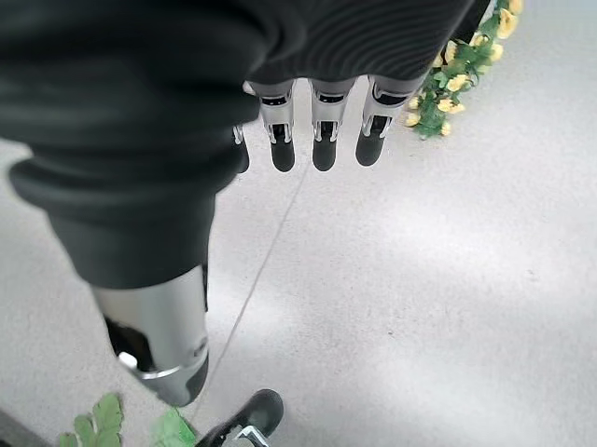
* **the spot at pixel (590, 147) camera depth:** 487 millimetres
* **distance the spot at pixel (519, 185) to the spot at pixel (592, 139):** 161 millimetres
* **the spot at pixel (314, 237) vs the spot at pixel (338, 57) nearer:** The spot at pixel (338, 57)
* **depth of the spot at pixel (592, 139):** 490 millimetres
* **d(the spot at pixel (271, 350), the spot at pixel (590, 147)):** 626 millimetres
